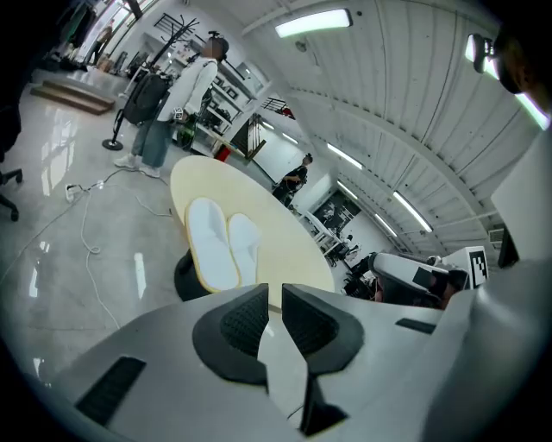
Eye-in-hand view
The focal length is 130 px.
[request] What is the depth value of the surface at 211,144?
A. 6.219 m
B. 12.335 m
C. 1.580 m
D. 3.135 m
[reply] D. 3.135 m
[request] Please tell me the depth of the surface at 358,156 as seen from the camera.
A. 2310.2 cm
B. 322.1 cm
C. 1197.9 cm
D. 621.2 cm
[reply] B. 322.1 cm
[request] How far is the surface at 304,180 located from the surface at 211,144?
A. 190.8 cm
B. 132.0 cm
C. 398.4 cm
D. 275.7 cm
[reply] D. 275.7 cm
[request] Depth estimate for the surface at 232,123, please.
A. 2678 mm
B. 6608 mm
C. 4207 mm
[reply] A. 2678 mm
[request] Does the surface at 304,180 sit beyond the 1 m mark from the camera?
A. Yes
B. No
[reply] A. Yes
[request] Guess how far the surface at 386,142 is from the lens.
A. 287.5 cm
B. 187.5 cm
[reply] B. 187.5 cm
